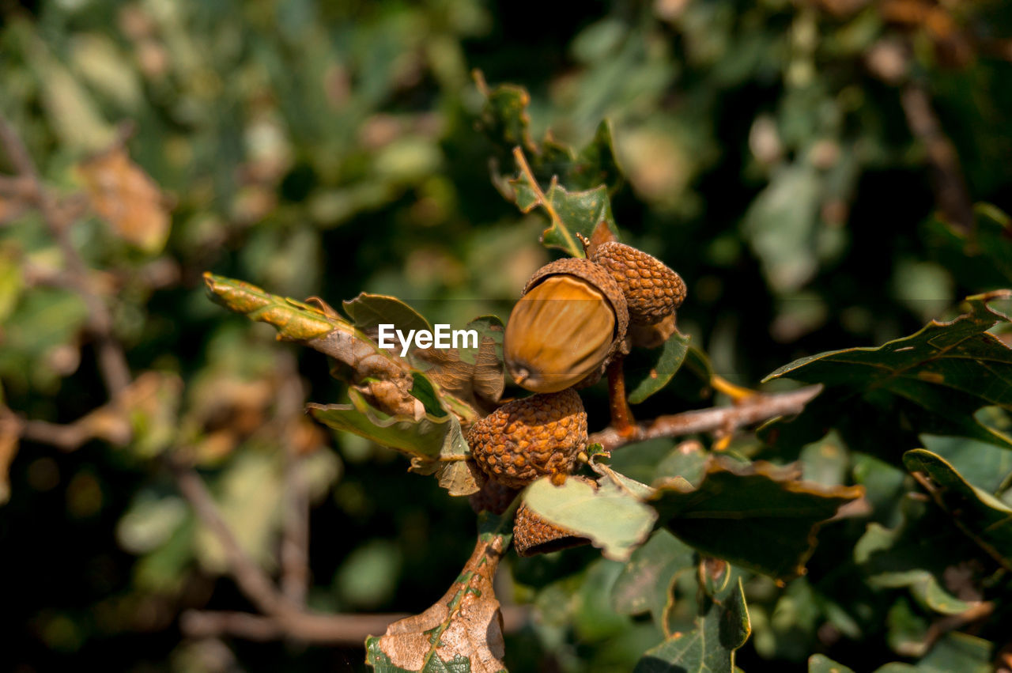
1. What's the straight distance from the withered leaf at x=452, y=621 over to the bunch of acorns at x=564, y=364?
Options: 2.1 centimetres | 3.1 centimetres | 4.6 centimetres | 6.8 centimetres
4.6 centimetres
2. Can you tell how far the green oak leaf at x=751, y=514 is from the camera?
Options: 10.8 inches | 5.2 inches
5.2 inches
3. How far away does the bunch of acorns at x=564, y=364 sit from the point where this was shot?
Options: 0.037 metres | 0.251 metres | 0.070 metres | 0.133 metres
0.133 metres
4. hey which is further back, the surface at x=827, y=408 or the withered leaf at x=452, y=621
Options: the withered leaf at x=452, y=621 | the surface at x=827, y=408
the surface at x=827, y=408
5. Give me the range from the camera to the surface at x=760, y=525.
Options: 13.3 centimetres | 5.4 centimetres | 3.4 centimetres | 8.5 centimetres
13.3 centimetres
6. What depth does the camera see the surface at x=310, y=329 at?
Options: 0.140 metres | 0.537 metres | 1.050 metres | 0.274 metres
0.140 metres
